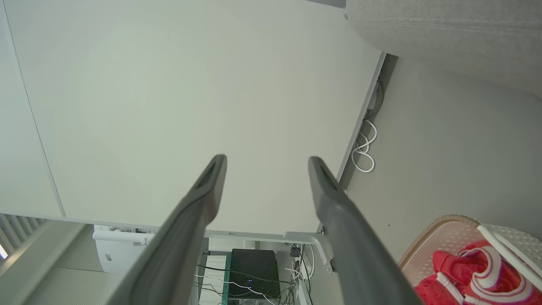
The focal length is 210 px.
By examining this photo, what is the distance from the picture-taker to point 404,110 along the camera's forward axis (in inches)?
25.89

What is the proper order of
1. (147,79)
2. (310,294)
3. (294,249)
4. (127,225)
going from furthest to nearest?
(294,249), (310,294), (127,225), (147,79)

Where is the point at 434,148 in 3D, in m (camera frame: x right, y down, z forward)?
(0.444, -0.009, 0.538)

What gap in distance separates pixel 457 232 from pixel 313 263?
1.06 meters

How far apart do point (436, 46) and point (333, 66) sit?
0.51m

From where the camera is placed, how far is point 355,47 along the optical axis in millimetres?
665

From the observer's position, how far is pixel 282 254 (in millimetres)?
2101

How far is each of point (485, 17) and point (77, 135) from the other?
1.04 metres

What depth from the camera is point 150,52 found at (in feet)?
2.05

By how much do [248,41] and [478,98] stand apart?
0.61m

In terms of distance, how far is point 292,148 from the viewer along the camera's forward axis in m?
0.82

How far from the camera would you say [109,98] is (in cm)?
67.8

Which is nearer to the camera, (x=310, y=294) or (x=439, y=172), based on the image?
(x=439, y=172)

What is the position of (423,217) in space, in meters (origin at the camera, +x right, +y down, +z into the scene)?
(0.421, 0.180, 0.547)

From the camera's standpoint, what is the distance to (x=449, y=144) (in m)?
0.50

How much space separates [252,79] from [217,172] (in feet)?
2.12

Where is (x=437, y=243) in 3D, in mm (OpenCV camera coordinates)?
(312, 172, 368)

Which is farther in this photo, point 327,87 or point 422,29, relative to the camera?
point 327,87

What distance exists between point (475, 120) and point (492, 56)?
39.6 centimetres

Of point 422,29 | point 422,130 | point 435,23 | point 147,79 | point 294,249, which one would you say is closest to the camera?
point 435,23

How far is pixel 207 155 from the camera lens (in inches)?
31.59

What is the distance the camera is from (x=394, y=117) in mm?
699
